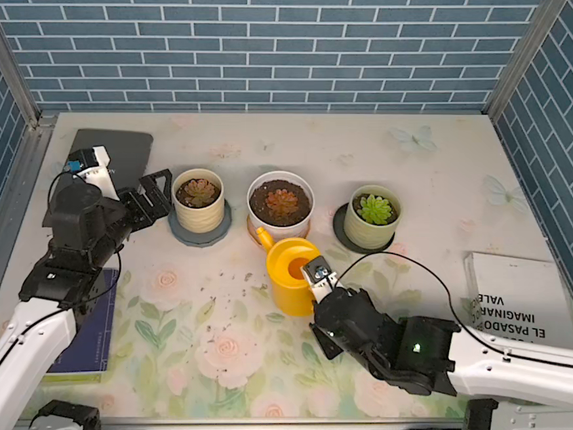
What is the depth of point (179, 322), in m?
0.894
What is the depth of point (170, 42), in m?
1.107
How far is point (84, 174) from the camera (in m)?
0.694
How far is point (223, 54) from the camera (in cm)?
113.7
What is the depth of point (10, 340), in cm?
50.6
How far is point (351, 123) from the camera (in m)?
1.244
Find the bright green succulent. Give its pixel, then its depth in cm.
(375, 209), 94.7 cm
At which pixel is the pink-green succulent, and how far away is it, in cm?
(195, 192), 97.1 cm
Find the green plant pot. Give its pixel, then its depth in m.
(372, 213), 0.940 m
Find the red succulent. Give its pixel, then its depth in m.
(282, 202), 0.935 m
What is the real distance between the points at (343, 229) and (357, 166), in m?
0.194
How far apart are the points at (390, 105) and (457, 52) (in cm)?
20.6
